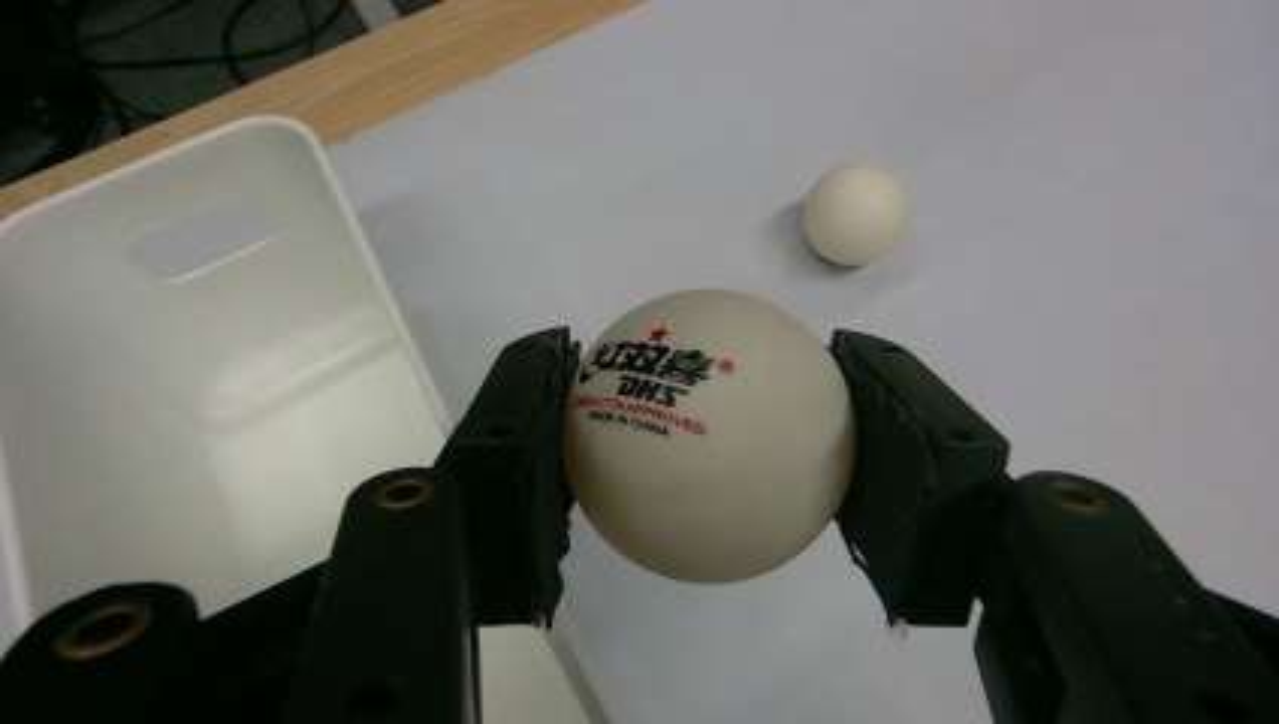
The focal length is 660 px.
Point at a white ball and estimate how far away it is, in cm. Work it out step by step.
Pixel: (858, 203)
Edges: (803, 214), (909, 214)
Span in pixels = 909 - 803 = 106 px
Actual span: about 3.9 cm
Distance from the camera = focal length * actual span / span in pixels = 660 * 3.9 / 106 = 24.3 cm
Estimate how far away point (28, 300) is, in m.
0.19
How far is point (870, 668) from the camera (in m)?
0.21
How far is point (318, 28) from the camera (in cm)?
134.1
